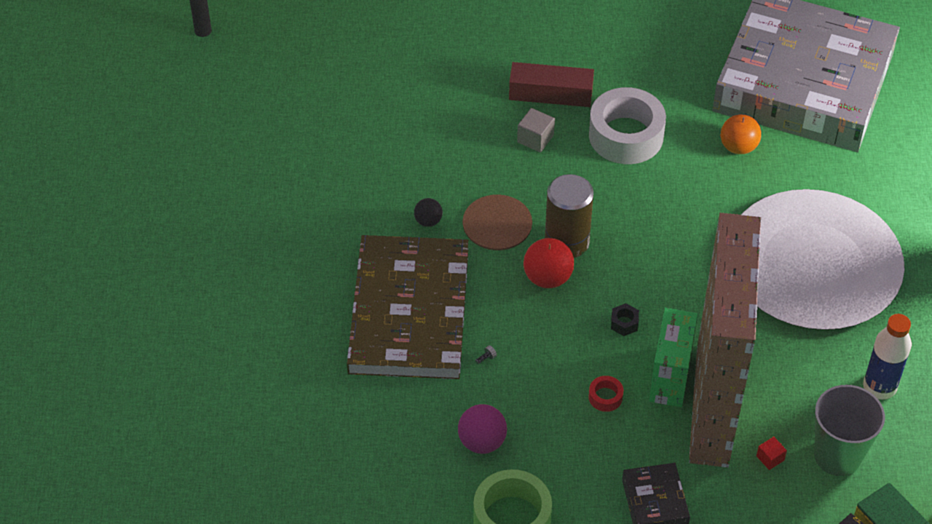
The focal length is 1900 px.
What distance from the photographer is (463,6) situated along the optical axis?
10.177 ft

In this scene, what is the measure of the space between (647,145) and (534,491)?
2.082ft

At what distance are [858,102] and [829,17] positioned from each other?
18.3cm

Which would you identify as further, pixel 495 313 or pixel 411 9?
pixel 411 9

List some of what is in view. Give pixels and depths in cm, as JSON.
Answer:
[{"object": "cup", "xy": [845, 428], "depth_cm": 257.6}, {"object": "bolt", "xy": [487, 354], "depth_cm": 266.3}]

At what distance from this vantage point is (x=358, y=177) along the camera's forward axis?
2.879 m

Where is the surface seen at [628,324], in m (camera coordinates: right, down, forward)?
(0.231, 0.089, 2.685)

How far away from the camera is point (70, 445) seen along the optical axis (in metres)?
2.587

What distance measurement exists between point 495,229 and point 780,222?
0.424 metres

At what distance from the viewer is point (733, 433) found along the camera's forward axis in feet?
8.193

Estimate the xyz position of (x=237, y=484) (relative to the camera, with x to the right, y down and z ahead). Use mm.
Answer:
(-307, 299, 2549)

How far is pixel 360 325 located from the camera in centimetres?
267.8

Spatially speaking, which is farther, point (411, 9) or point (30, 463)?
point (411, 9)

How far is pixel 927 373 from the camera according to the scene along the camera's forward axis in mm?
2659

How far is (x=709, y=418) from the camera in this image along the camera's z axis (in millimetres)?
2478

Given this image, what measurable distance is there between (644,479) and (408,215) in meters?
0.577

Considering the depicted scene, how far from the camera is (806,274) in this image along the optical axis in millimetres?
2761
